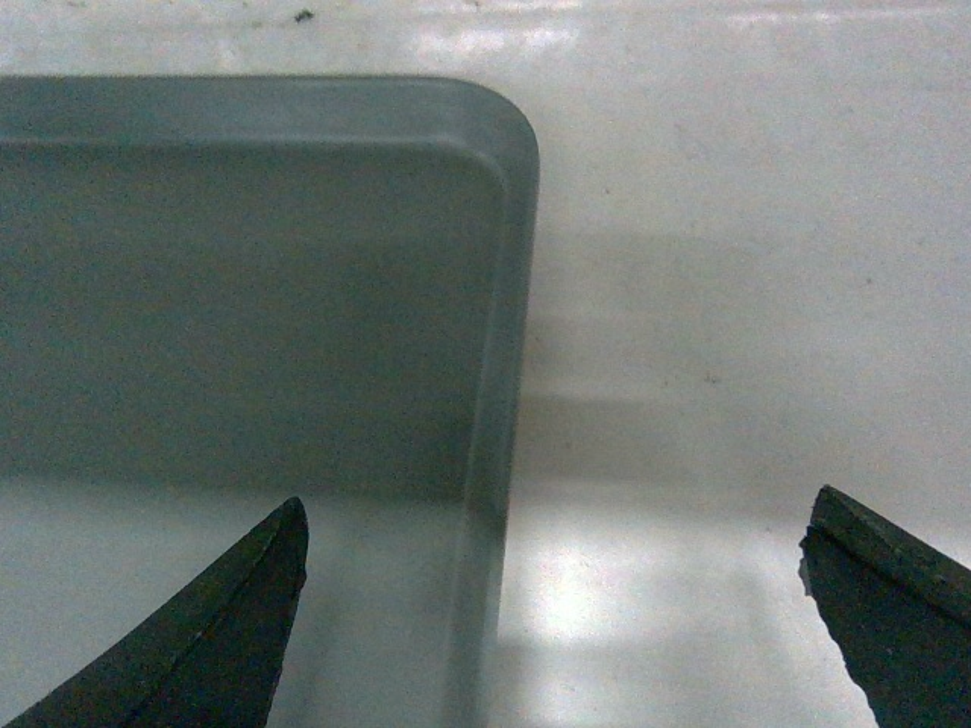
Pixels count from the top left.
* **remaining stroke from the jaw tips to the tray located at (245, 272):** 8 cm
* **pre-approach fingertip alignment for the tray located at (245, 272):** Left: 8 cm, up: 1 cm
